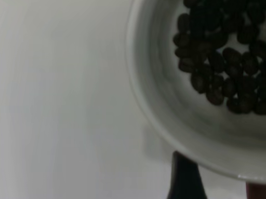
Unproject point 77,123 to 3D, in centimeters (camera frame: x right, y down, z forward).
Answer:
(-4.1, 1.8, 23.6)

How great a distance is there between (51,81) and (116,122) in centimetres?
5.7

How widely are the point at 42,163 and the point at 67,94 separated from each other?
64mm

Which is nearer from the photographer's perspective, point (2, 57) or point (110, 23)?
point (110, 23)

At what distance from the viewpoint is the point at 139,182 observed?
231 mm

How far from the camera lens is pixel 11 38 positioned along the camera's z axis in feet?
0.779

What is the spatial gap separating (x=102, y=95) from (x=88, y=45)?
36 millimetres

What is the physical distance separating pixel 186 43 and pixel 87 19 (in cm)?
7.0

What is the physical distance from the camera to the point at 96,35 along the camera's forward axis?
8.52 inches

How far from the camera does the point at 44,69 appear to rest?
0.769ft

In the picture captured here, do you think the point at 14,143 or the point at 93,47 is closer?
the point at 93,47

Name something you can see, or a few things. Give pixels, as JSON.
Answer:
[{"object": "red cup", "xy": [170, 113]}]

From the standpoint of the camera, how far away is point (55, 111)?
0.240 m

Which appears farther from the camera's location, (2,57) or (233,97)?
(2,57)

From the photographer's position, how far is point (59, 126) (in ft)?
0.792

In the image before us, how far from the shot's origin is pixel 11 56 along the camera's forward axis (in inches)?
9.48

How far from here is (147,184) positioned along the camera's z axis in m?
0.229

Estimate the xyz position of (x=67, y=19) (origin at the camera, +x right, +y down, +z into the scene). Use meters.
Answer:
(-0.045, -0.056, 0.220)
